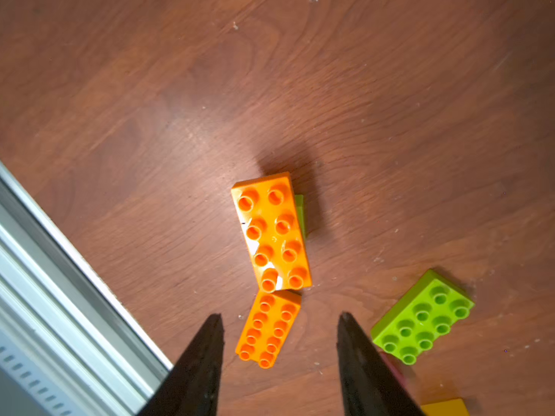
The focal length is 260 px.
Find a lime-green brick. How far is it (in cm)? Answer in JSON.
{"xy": [434, 304], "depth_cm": 16.3}
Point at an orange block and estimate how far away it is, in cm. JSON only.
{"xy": [262, 197], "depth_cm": 13.9}
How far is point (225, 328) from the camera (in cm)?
20.7
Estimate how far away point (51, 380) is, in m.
0.246
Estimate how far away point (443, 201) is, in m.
0.157
